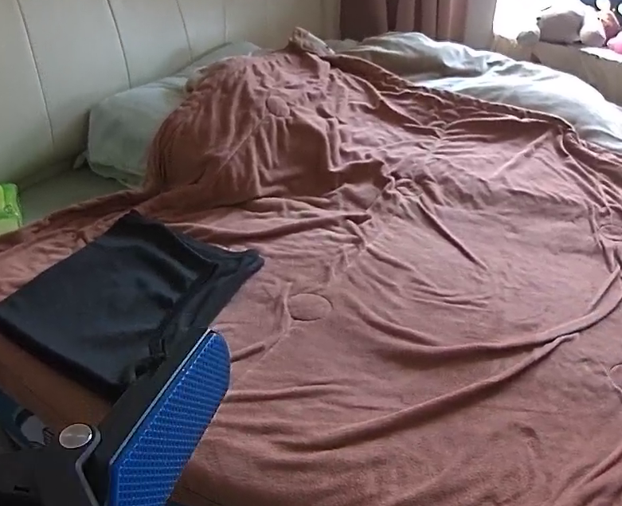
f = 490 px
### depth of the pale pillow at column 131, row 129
Measured from the camera, the pale pillow at column 131, row 129 is 81.1 cm away.

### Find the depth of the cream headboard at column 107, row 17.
In this image, the depth of the cream headboard at column 107, row 17 is roughly 82.9 cm.

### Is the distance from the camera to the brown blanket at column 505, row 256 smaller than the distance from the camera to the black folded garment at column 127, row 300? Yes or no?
no

